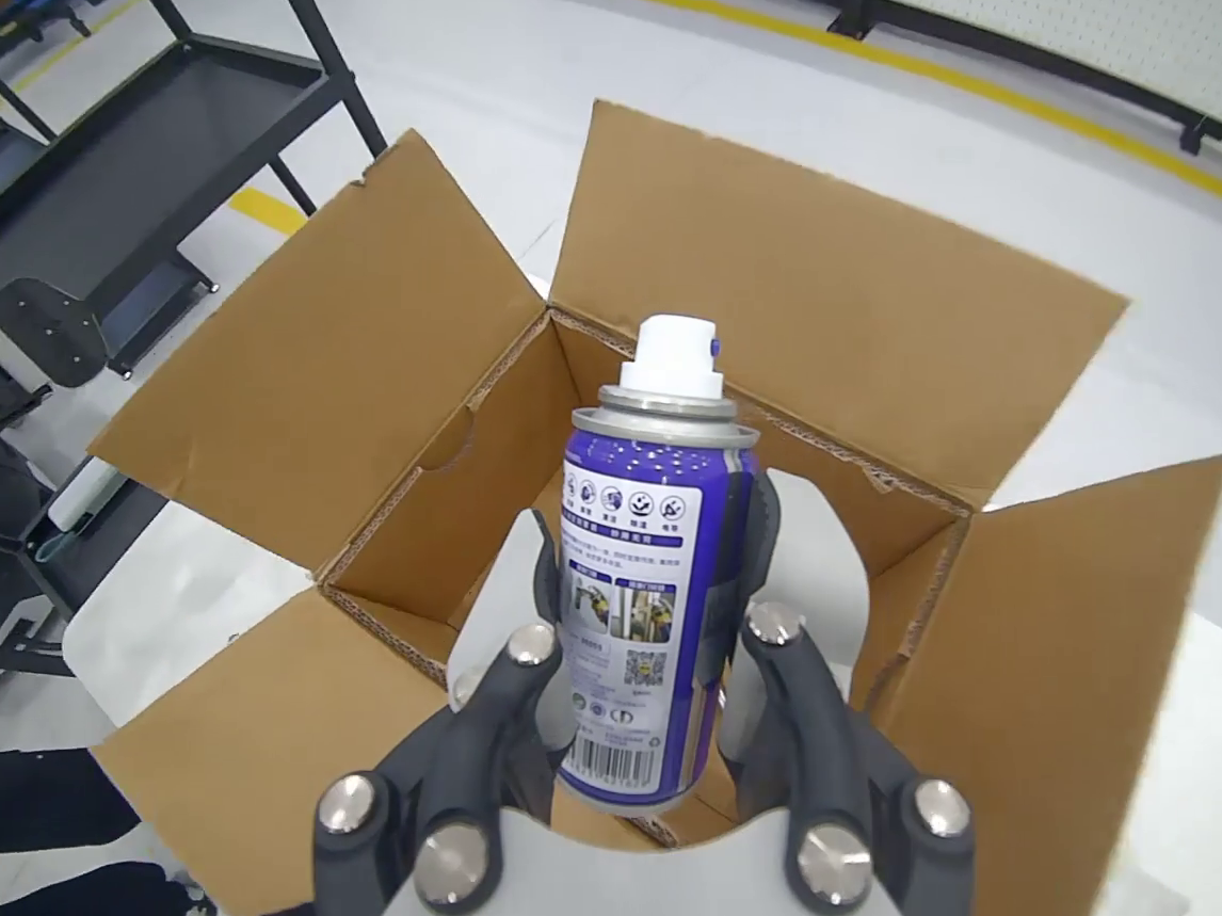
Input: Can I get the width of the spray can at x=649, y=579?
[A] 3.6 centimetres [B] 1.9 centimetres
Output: [A] 3.6 centimetres
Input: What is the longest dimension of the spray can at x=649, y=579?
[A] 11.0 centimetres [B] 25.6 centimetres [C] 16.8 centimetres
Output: [A] 11.0 centimetres
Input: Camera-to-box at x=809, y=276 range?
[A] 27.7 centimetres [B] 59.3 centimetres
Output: [A] 27.7 centimetres
